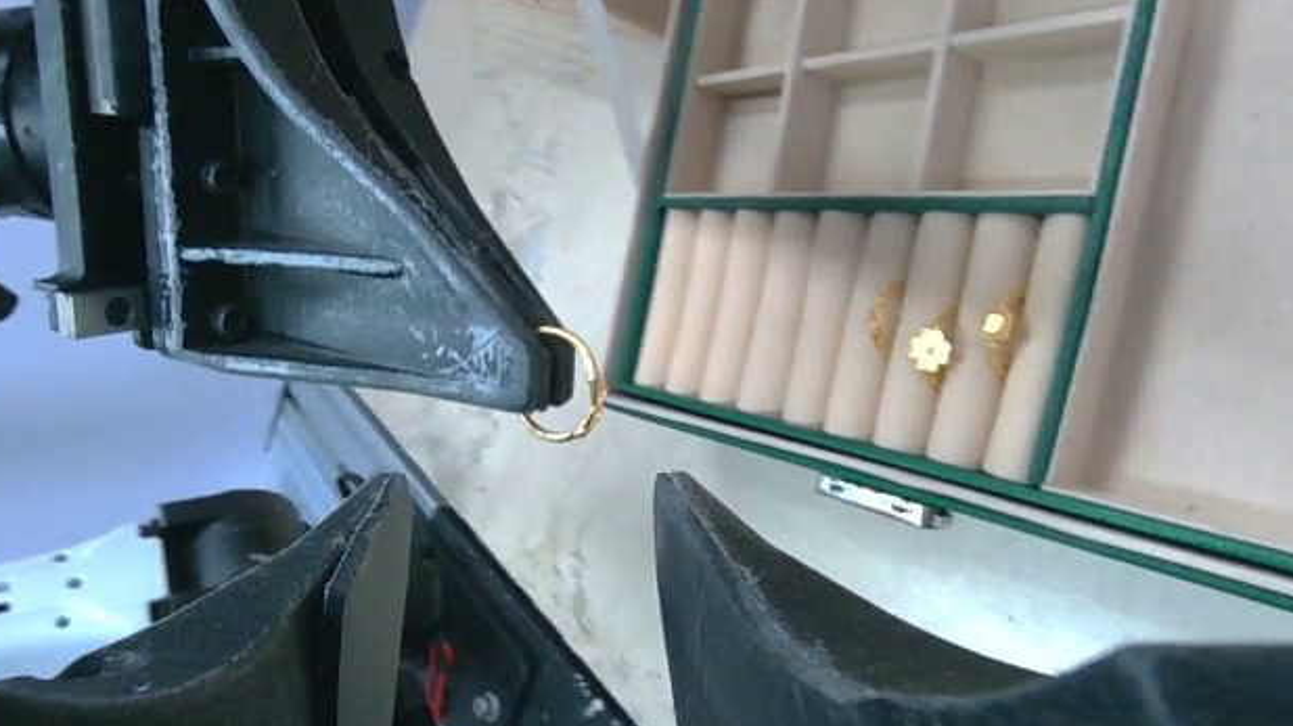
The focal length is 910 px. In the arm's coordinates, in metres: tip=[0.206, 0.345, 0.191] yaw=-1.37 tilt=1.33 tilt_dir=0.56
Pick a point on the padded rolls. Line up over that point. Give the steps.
Padded rolls: pixel (808, 329)
Spot straight below the gripper: (1066, 541)
Error right in the image ~ -0.036 m
Error up in the image ~ 0.060 m
Image right, in the arm's axes = (cos(yaw), sin(yaw)) = (cos(-1.37), sin(-1.37)) = (0.199, -0.980)
Image up, in the arm's axes = (-sin(yaw), cos(yaw)) = (0.980, 0.199)
Move = error right * image right + error up * image up = -0.036 * (0.199, -0.980) + 0.060 * (0.980, 0.199) = (0.052, 0.047) m
Target = tip + move = (0.206, 0.345) + (0.052, 0.047) = (0.258, 0.392) m
Distance to move = sqrt(0.052**2 + 0.047**2) = 0.070 m
Lined up before the move (within 0.02 m)? 0.070 >= 0.02, so no
